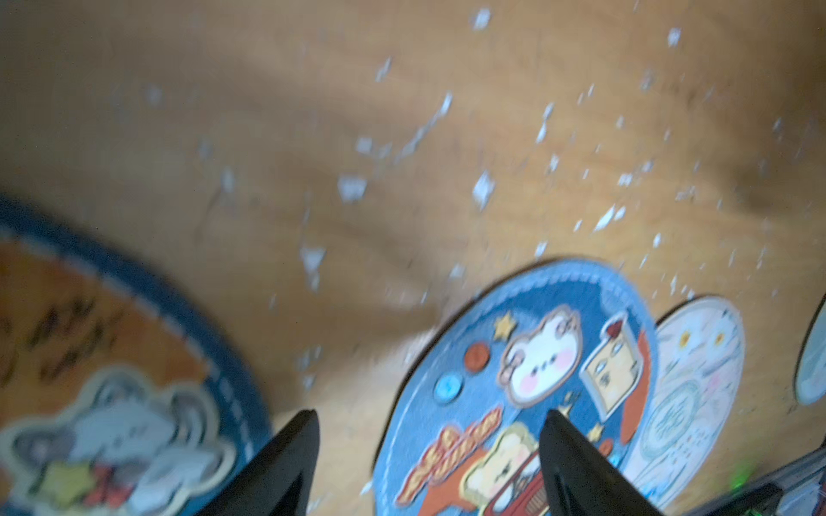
1. After going 0.1 m forward, am I still short of the blue cartoon coaster at 555,342?
A: Yes
B: No
B
2. How much do the fingers need to go left or right to get in line with the blue cartoon coaster at 555,342?
A: left 0.071 m
B: right 0.071 m
B
